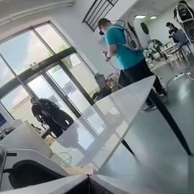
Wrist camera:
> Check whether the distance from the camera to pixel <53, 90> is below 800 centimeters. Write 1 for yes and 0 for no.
1
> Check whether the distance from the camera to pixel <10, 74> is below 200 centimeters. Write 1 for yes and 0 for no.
0
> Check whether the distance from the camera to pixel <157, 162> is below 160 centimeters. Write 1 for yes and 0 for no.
1
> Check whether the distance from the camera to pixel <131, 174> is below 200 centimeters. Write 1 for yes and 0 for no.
1
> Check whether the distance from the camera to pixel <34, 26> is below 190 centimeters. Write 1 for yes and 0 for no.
0
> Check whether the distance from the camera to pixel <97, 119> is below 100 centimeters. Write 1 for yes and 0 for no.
1
